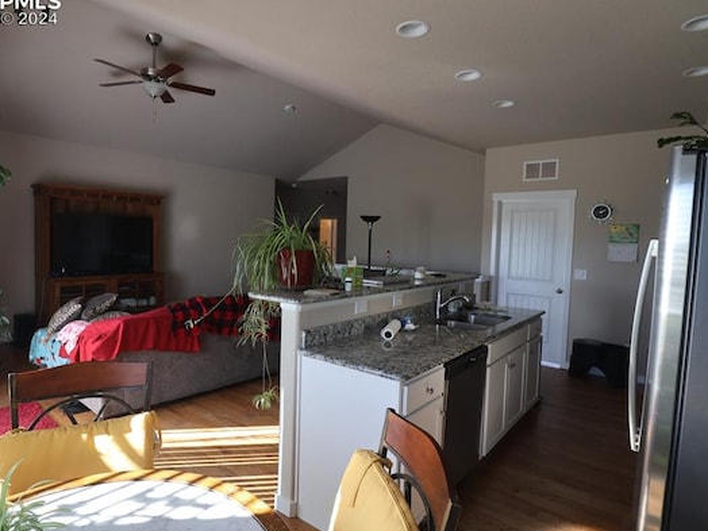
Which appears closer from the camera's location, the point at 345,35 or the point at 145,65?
the point at 345,35

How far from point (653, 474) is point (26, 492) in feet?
5.89

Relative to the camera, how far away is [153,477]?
4.03ft

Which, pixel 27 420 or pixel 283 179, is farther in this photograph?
pixel 283 179

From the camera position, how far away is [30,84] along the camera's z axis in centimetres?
463

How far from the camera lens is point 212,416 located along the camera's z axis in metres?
3.43

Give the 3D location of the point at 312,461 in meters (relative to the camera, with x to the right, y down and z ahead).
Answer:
(-0.20, 0.94, 2.18)

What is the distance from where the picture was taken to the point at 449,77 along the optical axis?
3.40 meters

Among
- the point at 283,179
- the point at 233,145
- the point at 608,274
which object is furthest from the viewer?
the point at 283,179

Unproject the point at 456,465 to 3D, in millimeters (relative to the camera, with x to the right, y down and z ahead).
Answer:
(522, 1035, 2400)

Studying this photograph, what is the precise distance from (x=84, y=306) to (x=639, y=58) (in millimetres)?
4611

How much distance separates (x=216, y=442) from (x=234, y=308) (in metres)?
1.14

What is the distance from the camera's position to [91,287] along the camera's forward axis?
5954 mm

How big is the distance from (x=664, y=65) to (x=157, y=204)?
619cm

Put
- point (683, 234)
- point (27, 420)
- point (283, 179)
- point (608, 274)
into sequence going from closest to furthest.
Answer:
1. point (683, 234)
2. point (27, 420)
3. point (608, 274)
4. point (283, 179)

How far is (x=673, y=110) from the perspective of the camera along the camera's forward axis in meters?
4.08

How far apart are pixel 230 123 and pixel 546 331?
5005 millimetres

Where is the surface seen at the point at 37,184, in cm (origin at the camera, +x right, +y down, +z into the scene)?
(-404, -103, 556)

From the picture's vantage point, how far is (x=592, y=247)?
517 centimetres

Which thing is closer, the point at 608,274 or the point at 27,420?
the point at 27,420

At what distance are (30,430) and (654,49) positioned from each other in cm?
364

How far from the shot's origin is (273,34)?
2.81m

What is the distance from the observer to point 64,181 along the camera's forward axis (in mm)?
5894
